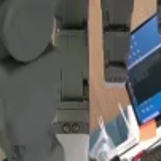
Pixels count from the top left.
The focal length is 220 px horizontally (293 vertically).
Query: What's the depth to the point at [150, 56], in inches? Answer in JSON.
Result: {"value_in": 36.8}
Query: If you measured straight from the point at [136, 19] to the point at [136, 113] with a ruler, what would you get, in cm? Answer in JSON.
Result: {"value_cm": 178.5}
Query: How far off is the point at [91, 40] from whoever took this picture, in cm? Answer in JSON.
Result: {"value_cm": 278.9}
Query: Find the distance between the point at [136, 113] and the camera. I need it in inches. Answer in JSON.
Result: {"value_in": 37.8}
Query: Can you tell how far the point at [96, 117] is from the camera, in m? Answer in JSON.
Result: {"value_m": 2.771}
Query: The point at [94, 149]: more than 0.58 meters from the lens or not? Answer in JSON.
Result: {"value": true}
